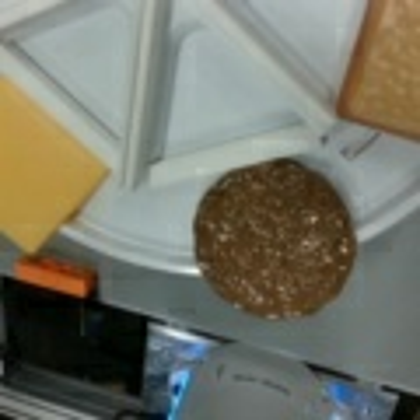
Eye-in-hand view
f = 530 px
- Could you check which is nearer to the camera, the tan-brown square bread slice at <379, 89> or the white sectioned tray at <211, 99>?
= tan-brown square bread slice
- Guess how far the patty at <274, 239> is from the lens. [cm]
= 23.2
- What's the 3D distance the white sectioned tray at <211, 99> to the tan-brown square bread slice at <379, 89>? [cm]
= 6.9
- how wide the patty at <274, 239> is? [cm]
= 7.0
